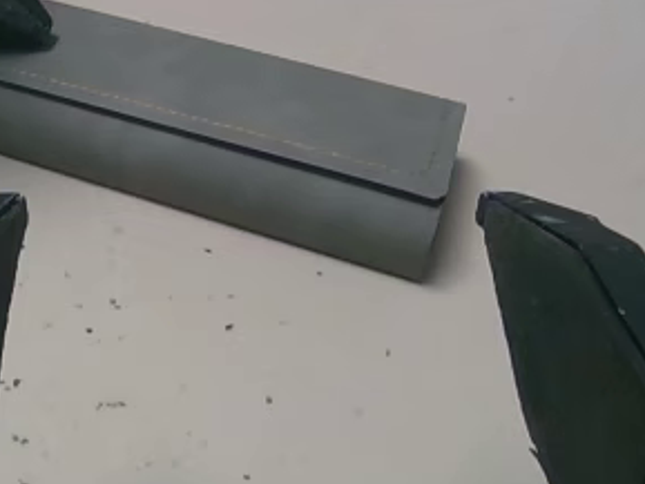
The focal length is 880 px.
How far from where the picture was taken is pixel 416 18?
351 millimetres

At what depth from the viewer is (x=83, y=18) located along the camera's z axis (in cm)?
26.9

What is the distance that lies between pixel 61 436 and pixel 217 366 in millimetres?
41

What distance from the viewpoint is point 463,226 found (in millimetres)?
270

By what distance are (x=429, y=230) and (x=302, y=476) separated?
75 mm

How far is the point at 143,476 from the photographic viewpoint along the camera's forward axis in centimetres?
19.3

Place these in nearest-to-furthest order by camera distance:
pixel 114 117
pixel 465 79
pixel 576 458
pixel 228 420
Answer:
1. pixel 576 458
2. pixel 228 420
3. pixel 114 117
4. pixel 465 79

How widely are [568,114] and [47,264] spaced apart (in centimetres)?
18.8

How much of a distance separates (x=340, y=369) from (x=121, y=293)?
5.8 cm

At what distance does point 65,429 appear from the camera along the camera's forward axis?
0.196 m

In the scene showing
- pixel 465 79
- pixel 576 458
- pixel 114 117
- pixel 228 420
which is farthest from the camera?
pixel 465 79

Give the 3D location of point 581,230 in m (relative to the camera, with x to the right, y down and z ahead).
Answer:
(0.031, -0.002, 0.113)

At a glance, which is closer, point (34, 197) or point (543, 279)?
point (543, 279)

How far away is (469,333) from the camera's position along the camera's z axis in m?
0.241

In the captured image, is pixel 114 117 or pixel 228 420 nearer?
pixel 228 420

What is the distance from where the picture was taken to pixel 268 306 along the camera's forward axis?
0.767 ft

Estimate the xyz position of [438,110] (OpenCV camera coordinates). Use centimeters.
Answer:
(3.3, -3.8, 26.1)

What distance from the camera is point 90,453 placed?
19.4 cm

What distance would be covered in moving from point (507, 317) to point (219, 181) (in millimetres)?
136

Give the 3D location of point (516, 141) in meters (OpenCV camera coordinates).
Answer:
(0.063, -0.034, 0.304)

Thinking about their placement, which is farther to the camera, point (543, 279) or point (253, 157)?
point (253, 157)

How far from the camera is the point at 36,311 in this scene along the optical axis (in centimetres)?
21.7

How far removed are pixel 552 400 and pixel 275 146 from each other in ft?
0.466
